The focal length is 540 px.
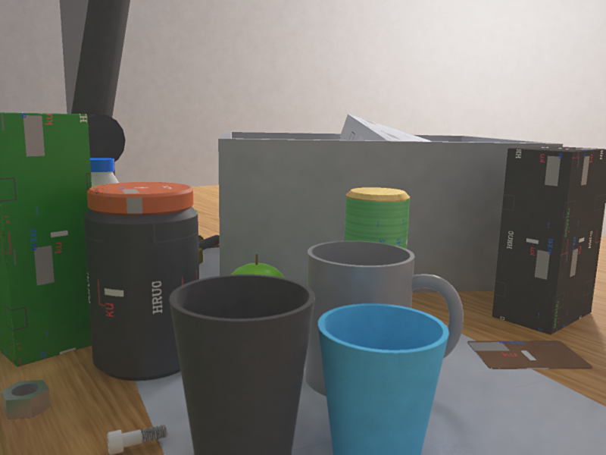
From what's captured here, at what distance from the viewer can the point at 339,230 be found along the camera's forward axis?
59.2cm

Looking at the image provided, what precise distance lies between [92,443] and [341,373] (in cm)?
16.1

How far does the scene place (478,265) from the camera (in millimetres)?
620

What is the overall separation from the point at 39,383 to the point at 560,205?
442 millimetres

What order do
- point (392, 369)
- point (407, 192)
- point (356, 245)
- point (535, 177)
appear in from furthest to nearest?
1. point (407, 192)
2. point (535, 177)
3. point (356, 245)
4. point (392, 369)

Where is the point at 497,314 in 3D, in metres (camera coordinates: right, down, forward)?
(0.194, 0.087, 0.541)

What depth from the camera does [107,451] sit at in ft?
1.038

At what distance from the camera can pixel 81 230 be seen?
0.438 metres

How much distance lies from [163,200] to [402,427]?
216 millimetres

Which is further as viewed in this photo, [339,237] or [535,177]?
[339,237]

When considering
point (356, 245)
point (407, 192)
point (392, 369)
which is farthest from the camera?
point (407, 192)

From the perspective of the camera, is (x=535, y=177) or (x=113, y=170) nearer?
(x=535, y=177)

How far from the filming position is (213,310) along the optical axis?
0.325 metres

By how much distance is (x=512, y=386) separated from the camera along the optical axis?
15.89 inches

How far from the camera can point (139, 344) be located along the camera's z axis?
15.30 inches

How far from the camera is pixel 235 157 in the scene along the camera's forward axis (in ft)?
1.844

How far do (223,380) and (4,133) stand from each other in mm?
254

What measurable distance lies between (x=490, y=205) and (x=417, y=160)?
10.1cm

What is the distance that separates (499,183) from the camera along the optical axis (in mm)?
603

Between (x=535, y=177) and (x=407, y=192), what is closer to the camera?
(x=535, y=177)

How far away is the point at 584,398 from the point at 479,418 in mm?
90

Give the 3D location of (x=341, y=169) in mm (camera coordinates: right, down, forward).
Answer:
(41, -62, 578)

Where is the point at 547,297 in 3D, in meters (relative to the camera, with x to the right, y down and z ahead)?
(0.226, 0.065, 0.501)
